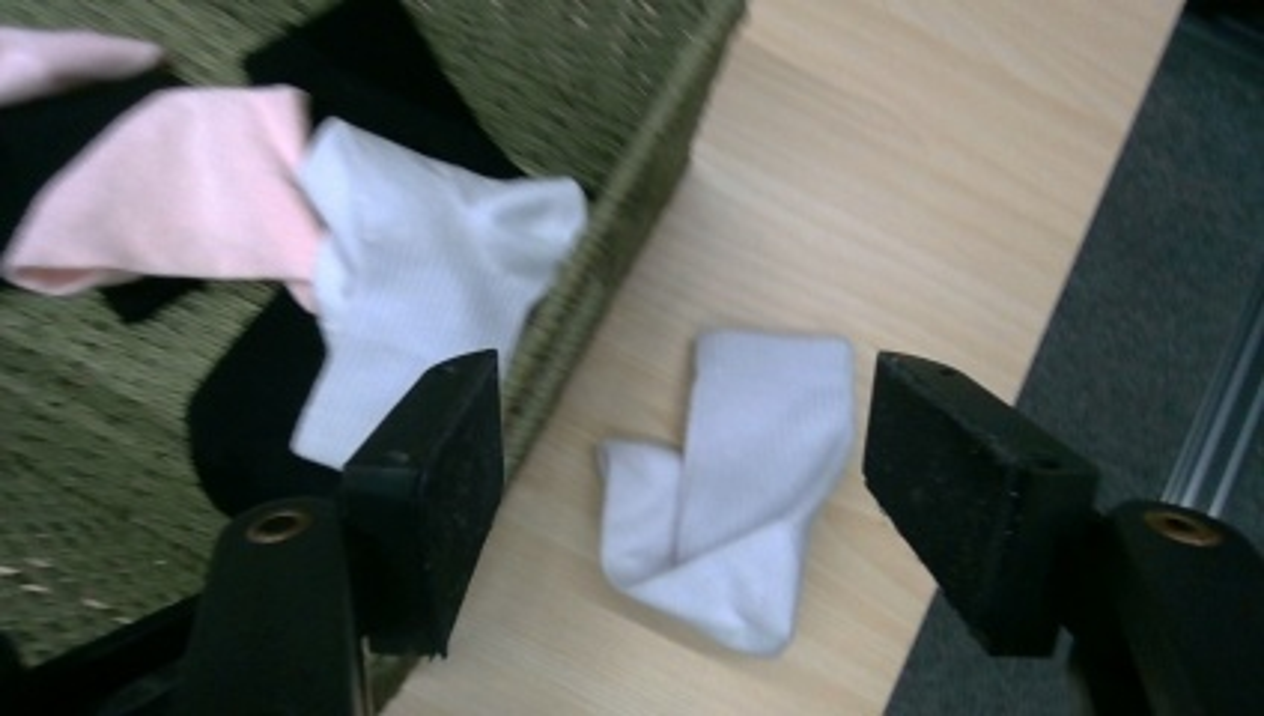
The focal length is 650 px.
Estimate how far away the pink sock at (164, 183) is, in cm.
26.8
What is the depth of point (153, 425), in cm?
26.8
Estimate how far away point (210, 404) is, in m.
0.26
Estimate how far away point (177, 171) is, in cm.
25.7
